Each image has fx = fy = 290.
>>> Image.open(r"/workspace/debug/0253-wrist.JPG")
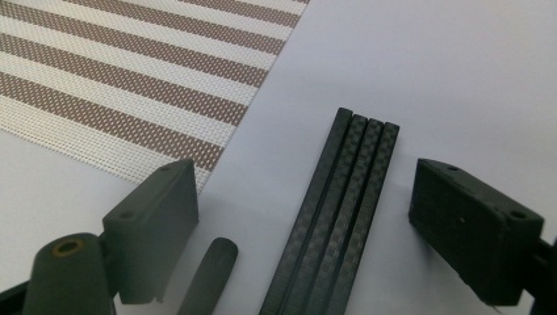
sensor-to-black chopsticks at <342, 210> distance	9.7 cm.
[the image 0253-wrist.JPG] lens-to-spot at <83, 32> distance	15.2 cm.
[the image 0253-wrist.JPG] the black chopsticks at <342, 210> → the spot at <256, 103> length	6.0 cm.
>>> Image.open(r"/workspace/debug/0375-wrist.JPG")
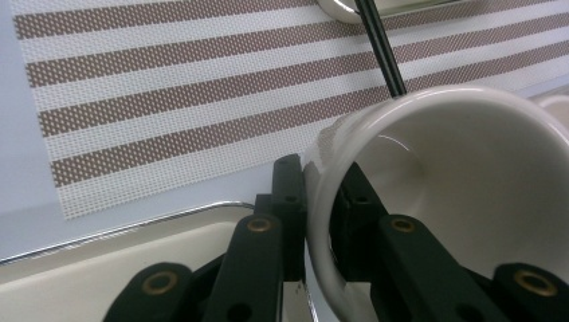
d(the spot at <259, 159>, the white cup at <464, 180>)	10.0 cm.
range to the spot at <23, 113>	12.5 cm.
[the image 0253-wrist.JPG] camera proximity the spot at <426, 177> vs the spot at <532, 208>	The spot at <426, 177>.
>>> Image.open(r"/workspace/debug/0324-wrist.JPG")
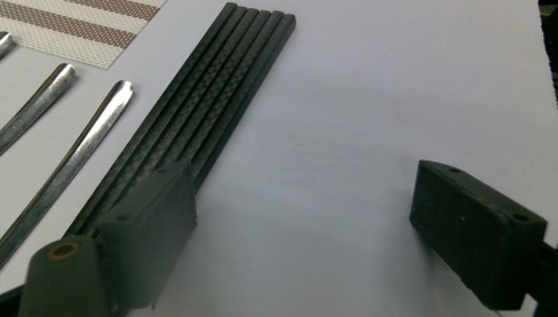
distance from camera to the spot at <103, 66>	13.9 cm.
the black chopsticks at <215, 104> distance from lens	12.1 cm.
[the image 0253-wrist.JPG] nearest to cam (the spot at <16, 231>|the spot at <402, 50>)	The spot at <16, 231>.
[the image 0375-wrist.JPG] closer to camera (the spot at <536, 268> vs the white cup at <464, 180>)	The spot at <536, 268>.
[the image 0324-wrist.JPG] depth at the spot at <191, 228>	10.0 cm.
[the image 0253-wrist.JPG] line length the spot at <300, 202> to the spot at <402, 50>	9.6 cm.
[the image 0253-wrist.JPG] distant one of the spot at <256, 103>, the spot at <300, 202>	The spot at <256, 103>.
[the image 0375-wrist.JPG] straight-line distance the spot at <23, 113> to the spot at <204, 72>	8.0 cm.
